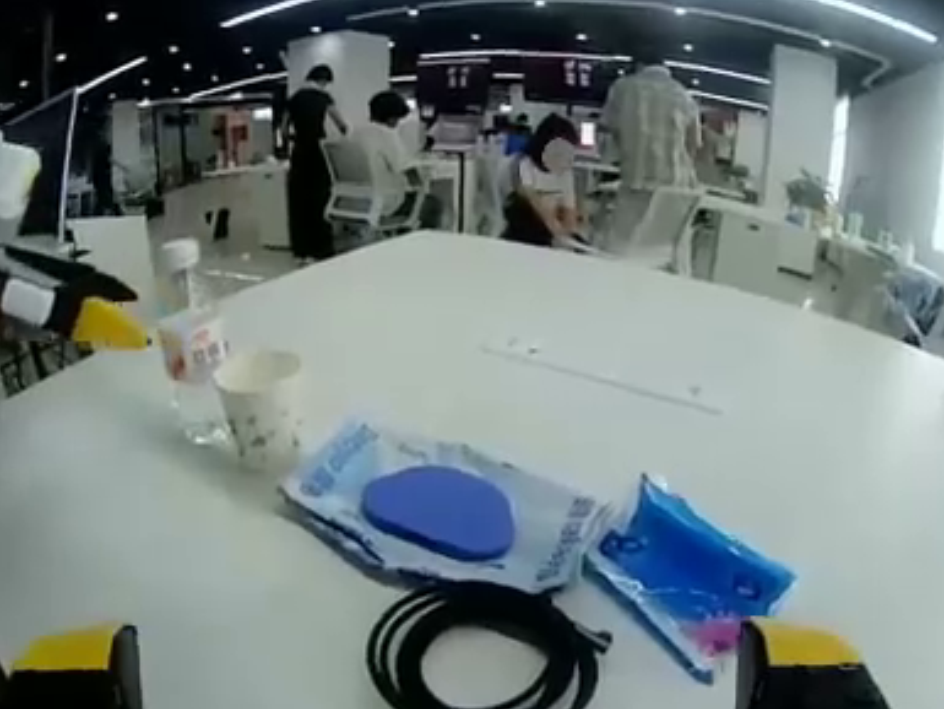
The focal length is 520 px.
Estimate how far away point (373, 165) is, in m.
2.796
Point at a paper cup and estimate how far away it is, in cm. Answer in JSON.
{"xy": [266, 408], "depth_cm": 36.8}
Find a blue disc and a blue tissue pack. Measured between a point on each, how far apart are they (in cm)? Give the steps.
Blue disc: pixel (435, 506), depth ≈ 35.5 cm
Blue tissue pack: pixel (560, 523), depth ≈ 33.4 cm
Difference across the image ≈ 8.4 cm
Depth difference = 35.5 - 33.4 = 2.1 cm
Total distance = sqrt(difference across the image^2 + depth difference^2) = sqrt(8.4^2 + 2.1^2) = 8.7 cm
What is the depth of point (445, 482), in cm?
37.8
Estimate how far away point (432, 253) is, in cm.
102.9
